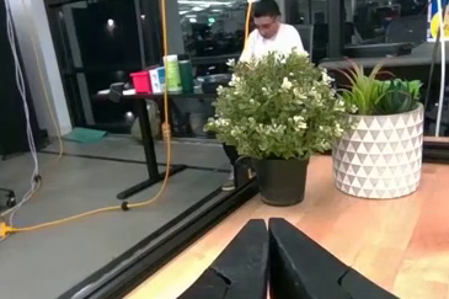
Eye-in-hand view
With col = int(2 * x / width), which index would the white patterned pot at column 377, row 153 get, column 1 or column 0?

column 1

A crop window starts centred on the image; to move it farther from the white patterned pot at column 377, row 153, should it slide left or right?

left

